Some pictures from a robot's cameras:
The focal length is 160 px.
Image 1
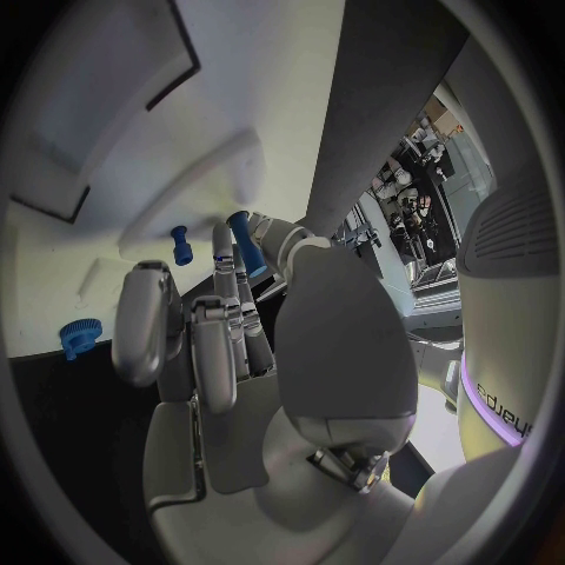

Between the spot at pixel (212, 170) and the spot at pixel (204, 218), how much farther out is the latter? 3.1 cm
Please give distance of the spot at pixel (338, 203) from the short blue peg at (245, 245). 22.5 cm
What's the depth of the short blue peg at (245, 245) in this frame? 11.0 cm
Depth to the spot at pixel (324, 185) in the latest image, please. 18.1 cm
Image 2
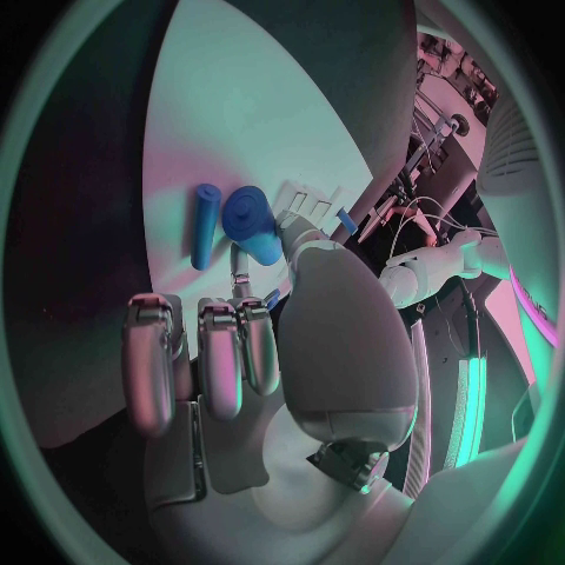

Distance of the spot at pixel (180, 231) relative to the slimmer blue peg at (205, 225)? 2.2 cm
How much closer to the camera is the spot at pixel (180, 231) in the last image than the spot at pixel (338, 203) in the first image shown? 17.5 cm
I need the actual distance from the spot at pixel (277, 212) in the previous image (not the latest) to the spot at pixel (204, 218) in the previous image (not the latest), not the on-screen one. 8.7 cm
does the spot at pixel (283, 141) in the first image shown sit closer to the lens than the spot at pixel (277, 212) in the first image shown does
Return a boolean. true
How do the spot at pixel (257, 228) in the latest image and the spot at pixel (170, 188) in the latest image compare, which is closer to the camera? the spot at pixel (170, 188) in the latest image
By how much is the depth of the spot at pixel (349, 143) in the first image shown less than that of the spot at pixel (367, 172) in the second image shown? 11.5 cm
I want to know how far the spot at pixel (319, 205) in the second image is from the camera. 15.5 cm
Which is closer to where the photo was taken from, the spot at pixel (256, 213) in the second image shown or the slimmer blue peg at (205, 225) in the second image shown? the slimmer blue peg at (205, 225) in the second image shown
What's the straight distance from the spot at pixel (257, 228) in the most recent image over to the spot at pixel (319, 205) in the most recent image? 8.3 cm
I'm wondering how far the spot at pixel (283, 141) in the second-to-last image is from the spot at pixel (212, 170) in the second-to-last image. 4.8 cm
